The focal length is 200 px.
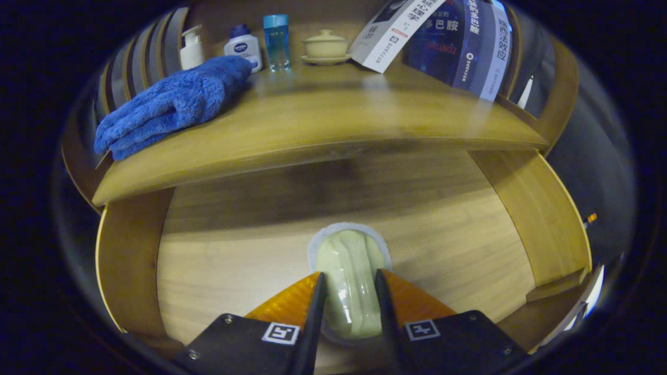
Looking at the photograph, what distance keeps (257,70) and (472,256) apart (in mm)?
454

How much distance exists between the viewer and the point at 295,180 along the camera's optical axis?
24.2 centimetres

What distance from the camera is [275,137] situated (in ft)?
0.35

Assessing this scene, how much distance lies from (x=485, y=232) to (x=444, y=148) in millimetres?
157

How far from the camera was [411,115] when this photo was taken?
0.13 m

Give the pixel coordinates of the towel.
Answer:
(170, 105)

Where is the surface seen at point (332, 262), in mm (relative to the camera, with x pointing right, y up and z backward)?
(-1, -60, -129)

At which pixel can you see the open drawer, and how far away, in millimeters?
[231,253], 179 millimeters

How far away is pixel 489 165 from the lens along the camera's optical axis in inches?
8.87

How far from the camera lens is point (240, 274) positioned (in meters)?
0.16

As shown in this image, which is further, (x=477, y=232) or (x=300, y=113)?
(x=477, y=232)

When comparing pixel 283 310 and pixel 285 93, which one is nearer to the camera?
pixel 283 310

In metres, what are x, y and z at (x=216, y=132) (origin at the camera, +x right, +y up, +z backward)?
(-0.086, 0.047, -0.121)

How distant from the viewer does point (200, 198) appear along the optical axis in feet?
0.75

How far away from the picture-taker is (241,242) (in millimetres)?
188

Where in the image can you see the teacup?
[325, 46]

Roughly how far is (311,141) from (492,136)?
14.1 centimetres

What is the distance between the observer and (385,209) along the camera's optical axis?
210 mm

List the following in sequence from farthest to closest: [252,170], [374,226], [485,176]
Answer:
1. [485,176]
2. [374,226]
3. [252,170]

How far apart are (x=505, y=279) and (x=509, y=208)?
11.4cm
